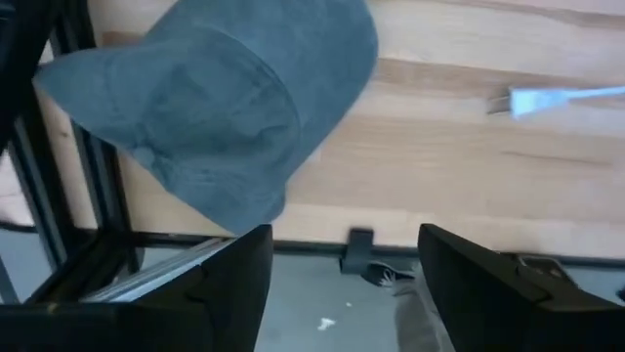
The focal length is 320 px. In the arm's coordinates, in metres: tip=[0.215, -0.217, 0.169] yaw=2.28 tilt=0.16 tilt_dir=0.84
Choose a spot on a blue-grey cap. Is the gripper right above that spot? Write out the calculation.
Blue-grey cap: pixel (216, 107)
Going straight down, the gripper lands at: (325, 112)
Error right in the image ≈ -0.072 m
Error up in the image ≈ 0.011 m
Image right, in the arm's axes = (cos(yaw), sin(yaw)) = (cos(2.28), sin(2.28)) = (-0.651, 0.759)
Image up, in the arm's axes = (-sin(yaw), cos(yaw)) = (-0.759, -0.651)
Move = error right × image right + error up × image up = -0.072 × (-0.651, 0.759) + 0.011 × (-0.759, -0.651) = (0.039, -0.062) m
Target = tip + move = (0.215, -0.217) + (0.039, -0.062) = (0.254, -0.279) m
Length of the move = √(0.039² + (-0.062)²) = 0.073 m
Lined up (within 0.02 m)? 0.073 ≥ 0.02, so no
